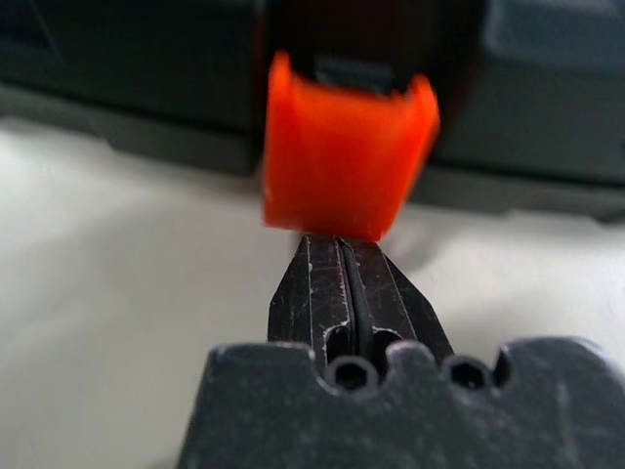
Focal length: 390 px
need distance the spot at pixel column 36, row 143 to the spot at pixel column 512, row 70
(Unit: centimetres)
Just about 12.3 cm.
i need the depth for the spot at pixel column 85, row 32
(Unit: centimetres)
That's 6.9 cm.
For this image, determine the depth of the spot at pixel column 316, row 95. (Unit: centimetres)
It's 6.2 cm away.
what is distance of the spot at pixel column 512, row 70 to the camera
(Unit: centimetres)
Its depth is about 6.5 cm.
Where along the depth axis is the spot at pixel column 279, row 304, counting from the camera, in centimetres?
The camera is 7.0 cm from the spot at pixel column 279, row 304.
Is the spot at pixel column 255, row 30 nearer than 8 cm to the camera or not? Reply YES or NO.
YES
